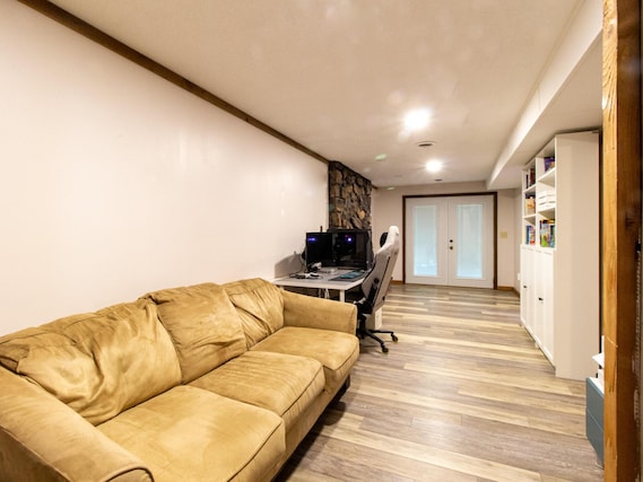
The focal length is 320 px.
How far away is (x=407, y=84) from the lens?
2321mm

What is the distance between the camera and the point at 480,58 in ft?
6.57

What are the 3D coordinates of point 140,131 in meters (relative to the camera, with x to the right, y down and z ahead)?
(-1.11, -0.67, 1.93)

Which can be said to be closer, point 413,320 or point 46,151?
point 46,151

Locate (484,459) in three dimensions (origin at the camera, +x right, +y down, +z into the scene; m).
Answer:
(0.87, 1.18, 1.77)

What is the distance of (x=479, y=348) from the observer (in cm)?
345

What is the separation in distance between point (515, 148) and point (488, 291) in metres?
3.98

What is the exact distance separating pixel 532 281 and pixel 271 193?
2918 millimetres

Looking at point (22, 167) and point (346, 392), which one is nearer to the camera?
point (22, 167)

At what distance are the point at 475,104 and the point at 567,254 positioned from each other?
145cm

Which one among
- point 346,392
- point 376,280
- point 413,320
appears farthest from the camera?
point 413,320

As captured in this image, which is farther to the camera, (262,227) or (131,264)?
(262,227)

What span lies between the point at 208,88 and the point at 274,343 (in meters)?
1.93

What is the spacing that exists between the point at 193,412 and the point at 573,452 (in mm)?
2051

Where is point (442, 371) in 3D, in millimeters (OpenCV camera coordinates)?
(1056, 1152, 2871)

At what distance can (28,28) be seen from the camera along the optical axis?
1.42 meters

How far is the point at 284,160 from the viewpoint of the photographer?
140 inches

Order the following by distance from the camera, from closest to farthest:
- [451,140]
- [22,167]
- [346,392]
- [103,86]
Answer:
1. [22,167]
2. [103,86]
3. [346,392]
4. [451,140]

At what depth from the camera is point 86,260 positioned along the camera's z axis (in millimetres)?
1633

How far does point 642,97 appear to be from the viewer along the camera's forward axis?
2.20 ft

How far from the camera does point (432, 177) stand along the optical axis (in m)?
6.19

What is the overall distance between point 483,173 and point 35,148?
6080 millimetres

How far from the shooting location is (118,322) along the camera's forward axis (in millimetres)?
1530
